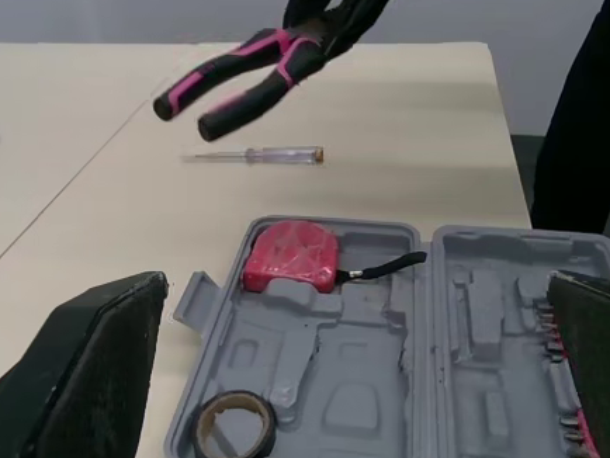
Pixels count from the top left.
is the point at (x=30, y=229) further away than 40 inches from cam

no

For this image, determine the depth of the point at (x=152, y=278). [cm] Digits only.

8.9

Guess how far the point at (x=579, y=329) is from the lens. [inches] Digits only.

3.5

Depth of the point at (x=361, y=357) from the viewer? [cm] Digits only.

31.0

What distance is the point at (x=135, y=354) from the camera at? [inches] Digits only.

3.3

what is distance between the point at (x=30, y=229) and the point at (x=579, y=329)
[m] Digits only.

0.433

